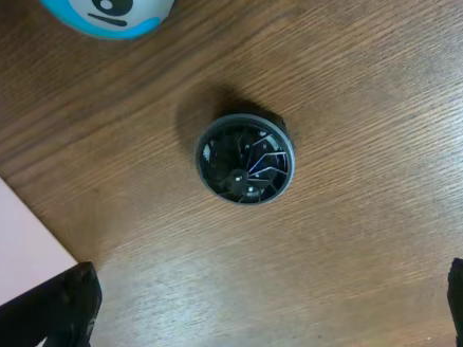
Operator: Are both of these false from the camera's view: 'the blue toy at x=111, y=1 is right of the gripper' and 'the gripper is left of the blue toy at x=111, y=1'? Return JSON.
Robot: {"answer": "yes"}
Operator: Does nudging the black round disc toy at x=244, y=157 on its right side, as the camera sees it, move it closer or farther, relative to the blue toy at x=111, y=1? Return JSON.
Robot: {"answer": "closer"}
